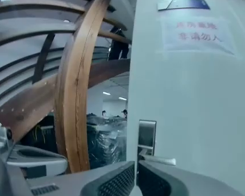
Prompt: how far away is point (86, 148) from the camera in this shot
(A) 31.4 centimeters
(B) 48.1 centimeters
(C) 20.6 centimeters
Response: (B) 48.1 centimeters

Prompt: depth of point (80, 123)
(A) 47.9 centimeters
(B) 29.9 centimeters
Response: (A) 47.9 centimeters

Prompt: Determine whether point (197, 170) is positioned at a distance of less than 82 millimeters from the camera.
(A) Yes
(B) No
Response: (B) No

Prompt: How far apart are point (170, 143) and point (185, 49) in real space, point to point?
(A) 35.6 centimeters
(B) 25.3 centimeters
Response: (A) 35.6 centimeters

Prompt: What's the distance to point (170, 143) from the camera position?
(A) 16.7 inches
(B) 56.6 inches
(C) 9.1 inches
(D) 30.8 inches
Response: (C) 9.1 inches

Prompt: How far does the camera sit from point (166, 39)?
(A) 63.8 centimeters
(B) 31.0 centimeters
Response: (B) 31.0 centimeters

